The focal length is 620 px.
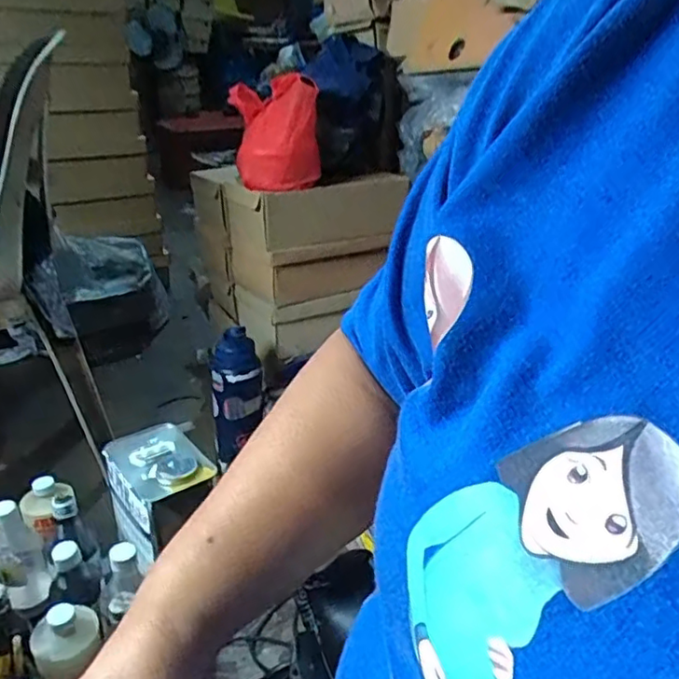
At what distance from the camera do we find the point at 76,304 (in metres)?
1.490

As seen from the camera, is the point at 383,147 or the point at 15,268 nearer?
the point at 15,268

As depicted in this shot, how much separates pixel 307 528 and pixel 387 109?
1.040 metres

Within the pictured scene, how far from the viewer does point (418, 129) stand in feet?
3.971

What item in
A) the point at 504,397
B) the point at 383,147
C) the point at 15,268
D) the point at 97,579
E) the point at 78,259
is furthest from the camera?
the point at 78,259

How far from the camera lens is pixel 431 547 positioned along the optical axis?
17.3 cm

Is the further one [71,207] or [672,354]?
[71,207]

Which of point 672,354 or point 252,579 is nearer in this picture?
point 672,354

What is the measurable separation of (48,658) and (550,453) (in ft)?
2.388

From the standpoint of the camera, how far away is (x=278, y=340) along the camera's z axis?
3.815 ft

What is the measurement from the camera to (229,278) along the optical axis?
4.154 feet

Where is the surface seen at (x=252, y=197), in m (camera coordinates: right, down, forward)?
(-0.149, -0.244, 1.067)

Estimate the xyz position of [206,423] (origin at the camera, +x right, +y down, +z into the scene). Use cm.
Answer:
(-29.2, 18.5, 136.8)

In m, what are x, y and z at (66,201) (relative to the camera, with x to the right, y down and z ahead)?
(-0.768, -0.387, 1.753)

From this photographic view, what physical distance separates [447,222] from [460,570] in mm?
112

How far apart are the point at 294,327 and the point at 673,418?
3.388ft

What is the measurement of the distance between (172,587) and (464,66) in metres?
0.920

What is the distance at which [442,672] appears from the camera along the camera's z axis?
0.160m

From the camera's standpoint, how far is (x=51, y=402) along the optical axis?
1399 mm

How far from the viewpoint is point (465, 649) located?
15.4 centimetres

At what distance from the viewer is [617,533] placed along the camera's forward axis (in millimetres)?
145

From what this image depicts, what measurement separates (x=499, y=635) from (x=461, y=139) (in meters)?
0.167

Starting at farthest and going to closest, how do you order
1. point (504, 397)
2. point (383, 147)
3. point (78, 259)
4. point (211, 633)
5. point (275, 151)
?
point (78, 259) → point (383, 147) → point (275, 151) → point (211, 633) → point (504, 397)
